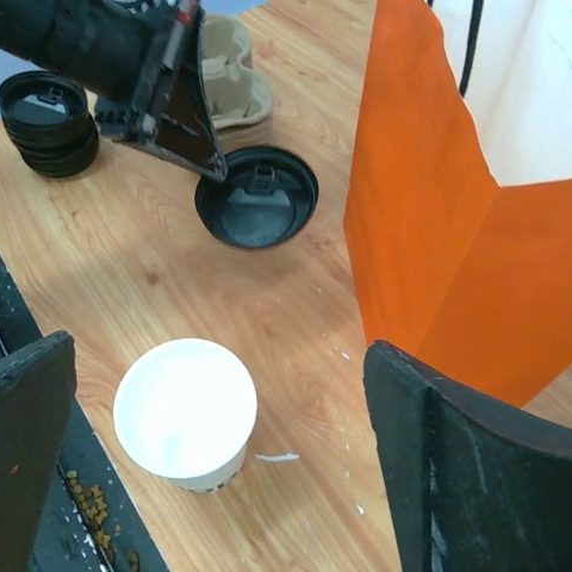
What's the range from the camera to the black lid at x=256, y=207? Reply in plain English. The distance from the camera to the black lid at x=256, y=207 is 382 millimeters.
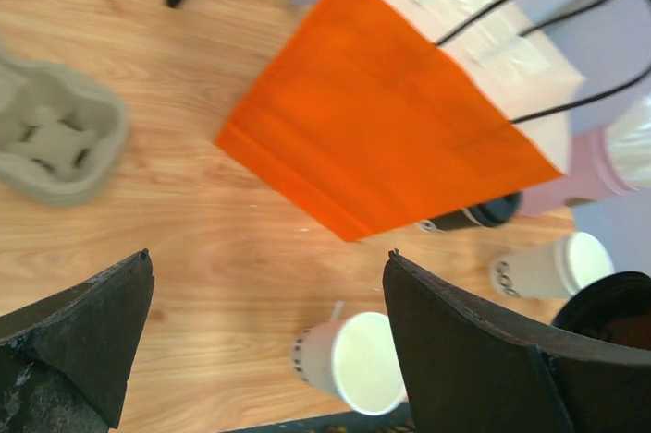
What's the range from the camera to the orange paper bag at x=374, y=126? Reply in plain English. The distance from the camera to the orange paper bag at x=374, y=126 is 329 millimeters.
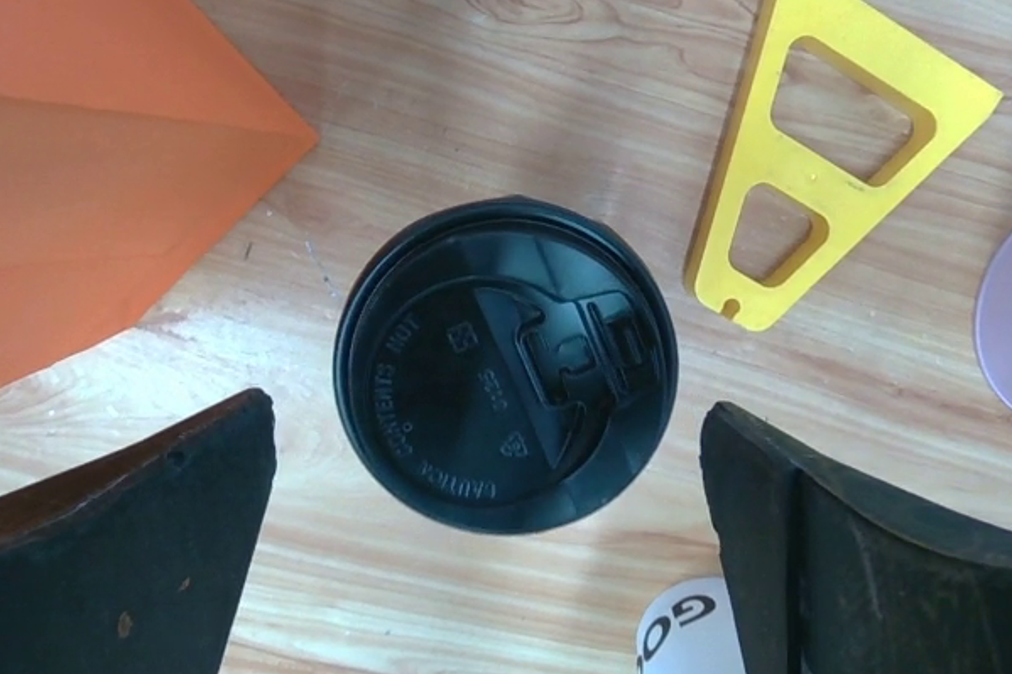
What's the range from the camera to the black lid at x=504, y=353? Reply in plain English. The distance from the camera to the black lid at x=504, y=353 is 176 millimeters.
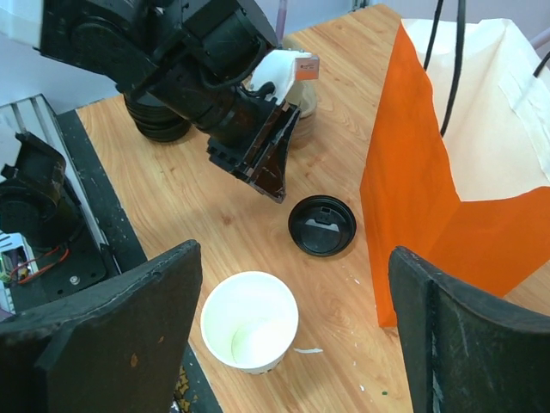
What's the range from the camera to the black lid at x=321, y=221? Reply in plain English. The distance from the camera to the black lid at x=321, y=221 is 519 millimeters.
